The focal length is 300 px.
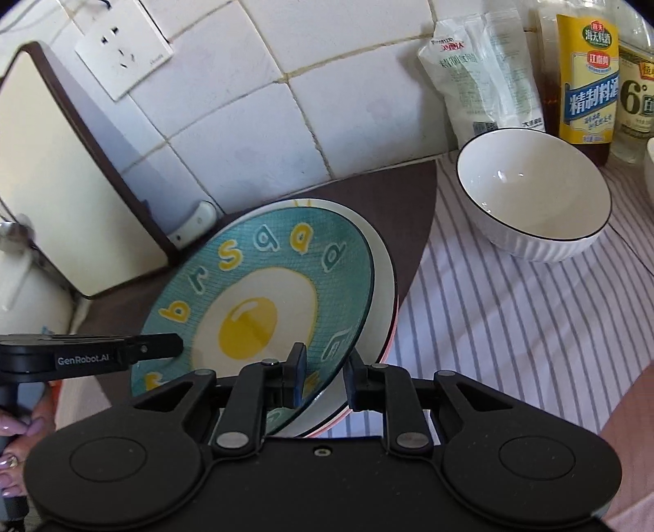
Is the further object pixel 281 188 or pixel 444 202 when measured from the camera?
pixel 281 188

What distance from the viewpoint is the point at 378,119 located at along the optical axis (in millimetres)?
268

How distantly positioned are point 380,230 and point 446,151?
5.30 inches

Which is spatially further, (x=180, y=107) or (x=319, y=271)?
(x=180, y=107)

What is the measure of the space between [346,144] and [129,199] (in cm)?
24.7

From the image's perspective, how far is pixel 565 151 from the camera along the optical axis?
160 millimetres

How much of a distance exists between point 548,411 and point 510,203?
15.4cm

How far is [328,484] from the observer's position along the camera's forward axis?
46 millimetres

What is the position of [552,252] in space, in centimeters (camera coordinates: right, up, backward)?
(13.6, 1.8, -14.0)

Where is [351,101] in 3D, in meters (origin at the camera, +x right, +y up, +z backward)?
(0.028, 0.175, -0.253)

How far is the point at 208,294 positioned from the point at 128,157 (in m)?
0.222

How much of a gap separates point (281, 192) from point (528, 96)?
293mm

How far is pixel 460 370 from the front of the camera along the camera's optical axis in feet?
0.553

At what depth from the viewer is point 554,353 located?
149 millimetres

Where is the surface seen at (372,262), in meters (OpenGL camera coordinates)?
(0.027, 0.011, -0.160)

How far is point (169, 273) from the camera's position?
34.7 cm

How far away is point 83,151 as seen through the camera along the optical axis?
0.749 ft

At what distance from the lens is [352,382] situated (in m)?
0.101

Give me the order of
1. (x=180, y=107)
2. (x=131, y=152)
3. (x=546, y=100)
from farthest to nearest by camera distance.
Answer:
(x=131, y=152) → (x=180, y=107) → (x=546, y=100)

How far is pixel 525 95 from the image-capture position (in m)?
0.188

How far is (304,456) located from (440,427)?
0.143ft

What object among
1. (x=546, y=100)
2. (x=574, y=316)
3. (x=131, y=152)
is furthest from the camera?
(x=131, y=152)
